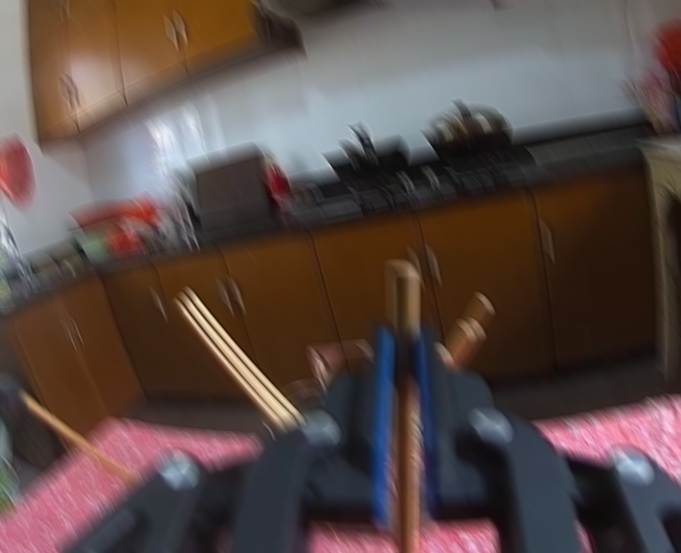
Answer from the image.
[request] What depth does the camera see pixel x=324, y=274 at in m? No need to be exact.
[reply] 1.6
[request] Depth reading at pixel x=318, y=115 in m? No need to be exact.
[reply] 2.0
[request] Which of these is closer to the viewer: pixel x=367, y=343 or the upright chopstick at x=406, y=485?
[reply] upright chopstick at x=406, y=485
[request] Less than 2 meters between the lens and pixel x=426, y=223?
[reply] yes
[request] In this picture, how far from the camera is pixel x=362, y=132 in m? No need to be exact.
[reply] 1.6
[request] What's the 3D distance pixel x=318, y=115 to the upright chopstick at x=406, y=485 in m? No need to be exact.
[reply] 2.0
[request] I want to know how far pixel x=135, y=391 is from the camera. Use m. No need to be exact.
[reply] 2.1
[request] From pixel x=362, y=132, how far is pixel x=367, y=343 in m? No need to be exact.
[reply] 0.8
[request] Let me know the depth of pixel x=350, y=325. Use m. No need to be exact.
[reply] 1.6
